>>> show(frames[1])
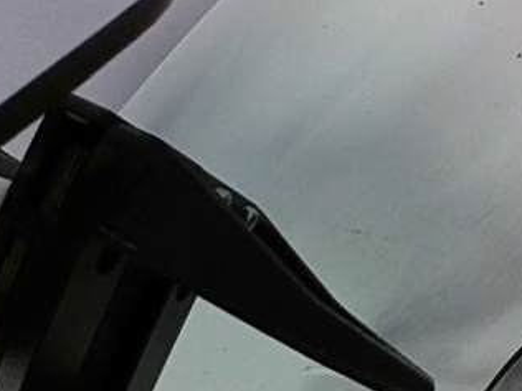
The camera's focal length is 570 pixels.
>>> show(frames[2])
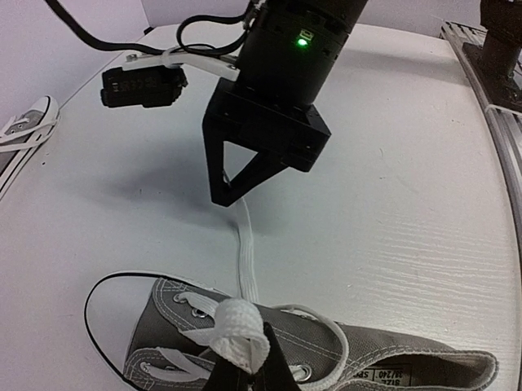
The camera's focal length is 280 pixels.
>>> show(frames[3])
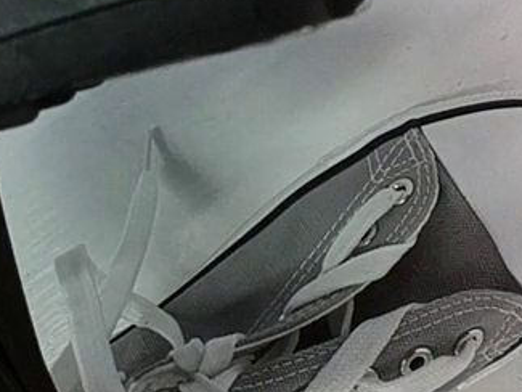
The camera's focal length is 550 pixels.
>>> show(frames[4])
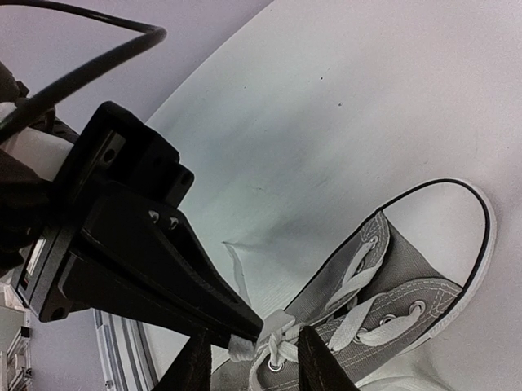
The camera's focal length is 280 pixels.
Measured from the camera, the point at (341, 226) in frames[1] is eleven inches away.
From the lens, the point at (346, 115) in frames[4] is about ten inches away.
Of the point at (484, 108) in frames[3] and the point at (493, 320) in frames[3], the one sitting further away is the point at (484, 108) in frames[3].
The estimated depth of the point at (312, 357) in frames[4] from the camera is three inches.
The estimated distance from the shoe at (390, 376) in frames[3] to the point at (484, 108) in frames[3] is three inches.
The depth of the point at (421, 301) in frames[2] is seven inches.
